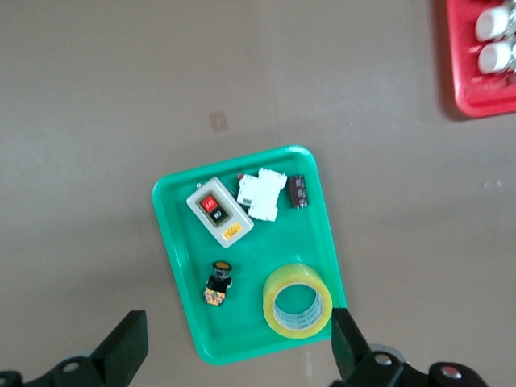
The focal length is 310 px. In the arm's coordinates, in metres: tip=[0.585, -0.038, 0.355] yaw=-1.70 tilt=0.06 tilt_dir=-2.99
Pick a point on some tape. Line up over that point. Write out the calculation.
Tape: pixel (305, 324)
Spot straight below the gripper: (250, 207)
Gap right in the image: about 0.085 m
Gap up in the image: about -0.196 m
Image right, in the arm's axes = (cos(yaw), sin(yaw)) = (cos(-1.70), sin(-1.70)) = (-0.129, -0.992)
Image up, in the arm's axes = (-sin(yaw), cos(yaw)) = (0.992, -0.129)
Move = gap right * image right + gap up * image up = 0.085 * (-0.129, -0.992) + (-0.196) * (0.992, -0.129) = (-0.205, -0.059) m
Target = tip + move = (0.585, -0.038) + (-0.205, -0.059) = (0.380, -0.097) m
Distance to move = sqrt((-0.205)^2 + (-0.059)^2) = 0.213 m
Lined up before moving (within 0.02 m)? 0.213 >= 0.02, so no
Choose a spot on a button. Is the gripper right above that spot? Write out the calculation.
Button: pixel (208, 201)
Spot straight below the gripper: (250, 207)
Gap right in the image: about -0.062 m
Gap up in the image: about 0.012 m
Image right, in the arm's axes = (cos(yaw), sin(yaw)) = (cos(-1.70), sin(-1.70)) = (-0.129, -0.992)
Image up, in the arm's axes = (-sin(yaw), cos(yaw)) = (0.992, -0.129)
Move = gap right * image right + gap up * image up = -0.062 * (-0.129, -0.992) + 0.012 * (0.992, -0.129) = (0.020, 0.060) m
Target = tip + move = (0.585, -0.038) + (0.020, 0.060) = (0.605, 0.022) m
Distance to move = sqrt(0.020^2 + 0.060^2) = 0.063 m
Lined up (within 0.02 m)? 0.063 >= 0.02, so no
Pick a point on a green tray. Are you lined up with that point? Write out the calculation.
Green tray: pixel (231, 332)
Spot straight below the gripper: (250, 207)
Gap right in the image: about -0.039 m
Gap up in the image: about -0.229 m
Image right, in the arm's axes = (cos(yaw), sin(yaw)) = (cos(-1.70), sin(-1.70)) = (-0.129, -0.992)
Image up, in the arm's axes = (-sin(yaw), cos(yaw)) = (0.992, -0.129)
Move = gap right * image right + gap up * image up = -0.039 * (-0.129, -0.992) + (-0.229) * (0.992, -0.129) = (-0.222, 0.068) m
Target = tip + move = (0.585, -0.038) + (-0.222, 0.068) = (0.363, 0.030) m
Distance to move = sqrt((-0.222)^2 + 0.068^2) = 0.232 m
Lined up (within 0.02 m)? 0.232 >= 0.02, so no
